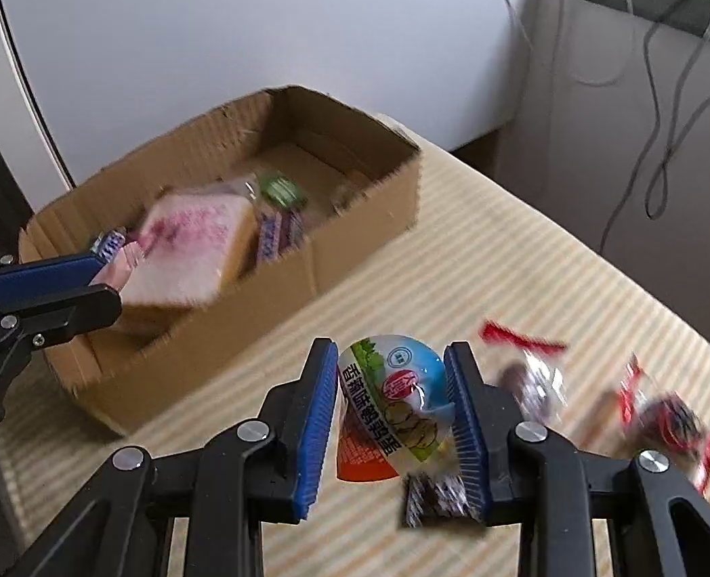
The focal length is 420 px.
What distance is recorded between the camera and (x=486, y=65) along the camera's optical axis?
0.494 meters

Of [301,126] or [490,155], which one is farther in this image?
[490,155]

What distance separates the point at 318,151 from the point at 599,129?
42.5 centimetres

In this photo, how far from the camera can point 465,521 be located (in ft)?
0.586

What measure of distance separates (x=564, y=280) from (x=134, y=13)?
14.33 inches

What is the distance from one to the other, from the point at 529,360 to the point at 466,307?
0.068 m

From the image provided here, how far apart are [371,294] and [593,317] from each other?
5.79 inches

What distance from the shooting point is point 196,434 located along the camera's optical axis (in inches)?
8.32

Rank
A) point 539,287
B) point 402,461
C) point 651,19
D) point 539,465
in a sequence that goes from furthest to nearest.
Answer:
point 651,19
point 539,287
point 402,461
point 539,465

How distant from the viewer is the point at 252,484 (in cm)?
7.2

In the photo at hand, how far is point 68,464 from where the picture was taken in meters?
0.194

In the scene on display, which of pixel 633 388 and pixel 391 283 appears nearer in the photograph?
pixel 633 388

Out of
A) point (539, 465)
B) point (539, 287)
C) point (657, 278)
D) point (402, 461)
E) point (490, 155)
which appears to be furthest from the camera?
point (490, 155)

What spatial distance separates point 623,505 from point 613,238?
2.049ft

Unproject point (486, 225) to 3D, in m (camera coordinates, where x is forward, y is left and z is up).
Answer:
(0.296, -0.097, 0.046)

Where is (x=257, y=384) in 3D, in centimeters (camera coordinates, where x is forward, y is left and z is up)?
(23.0, 5.6, -5.5)

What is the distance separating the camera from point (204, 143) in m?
0.316

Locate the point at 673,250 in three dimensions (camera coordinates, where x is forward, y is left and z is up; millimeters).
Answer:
(473, -458, 44)

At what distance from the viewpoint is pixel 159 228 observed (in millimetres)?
258

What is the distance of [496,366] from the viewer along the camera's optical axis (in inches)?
9.01

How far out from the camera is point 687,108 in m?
0.356

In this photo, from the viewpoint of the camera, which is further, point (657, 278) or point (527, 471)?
point (657, 278)

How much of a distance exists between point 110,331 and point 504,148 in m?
0.661
